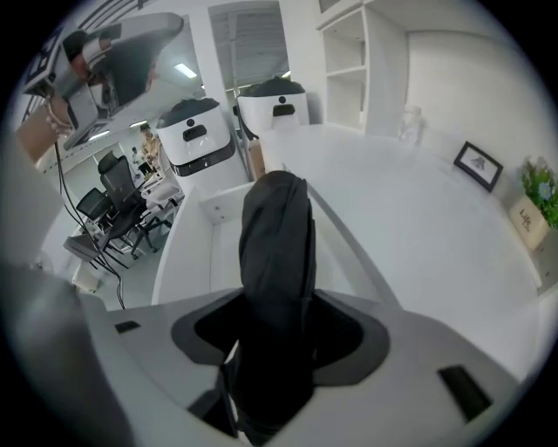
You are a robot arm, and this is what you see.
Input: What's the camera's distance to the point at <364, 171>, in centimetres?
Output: Somewhere near 19.6 cm.
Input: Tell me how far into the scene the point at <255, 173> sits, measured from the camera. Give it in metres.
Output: Roughly 0.800 m from the viewpoint.
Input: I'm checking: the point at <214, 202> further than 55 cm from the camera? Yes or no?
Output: no
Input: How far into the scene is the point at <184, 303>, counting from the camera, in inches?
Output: 2.6 in from the camera.
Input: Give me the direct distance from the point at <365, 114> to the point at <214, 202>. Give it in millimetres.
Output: I get 564 mm.
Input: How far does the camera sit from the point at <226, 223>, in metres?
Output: 0.327 m.
